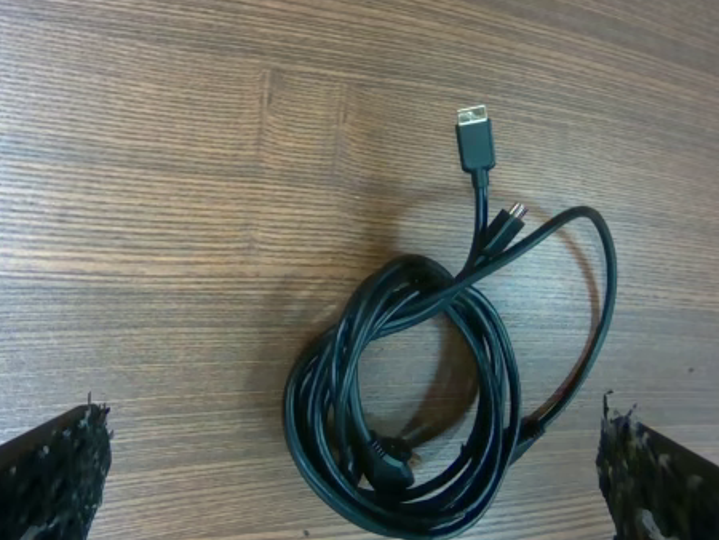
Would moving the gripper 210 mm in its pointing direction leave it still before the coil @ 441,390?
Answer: No
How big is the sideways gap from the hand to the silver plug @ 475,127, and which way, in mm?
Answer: 48 mm right
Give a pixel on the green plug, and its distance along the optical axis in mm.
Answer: There isn't a green plug in this view.
